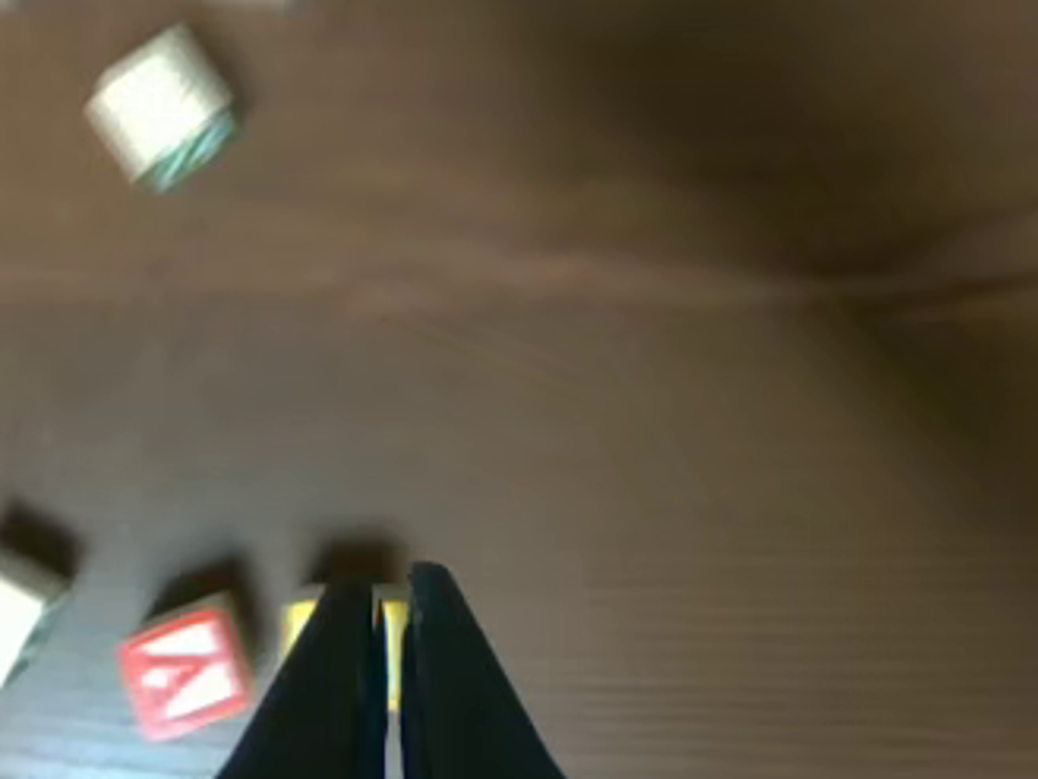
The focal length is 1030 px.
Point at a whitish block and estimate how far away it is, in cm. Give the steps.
Position in the image: (162, 111)
Opposite edges: (112, 147), (217, 77)
Apparent span = sqrt((217 - 112)**2 + (147 - 77)**2) = 126 px
True span ~ 4.1 cm
Distance from the camera = focal length * true span / apparent span = 1030 * 4.1 / 126 = 33.5 cm
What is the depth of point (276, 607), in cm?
33.3
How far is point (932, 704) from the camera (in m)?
0.330
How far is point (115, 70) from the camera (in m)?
0.362
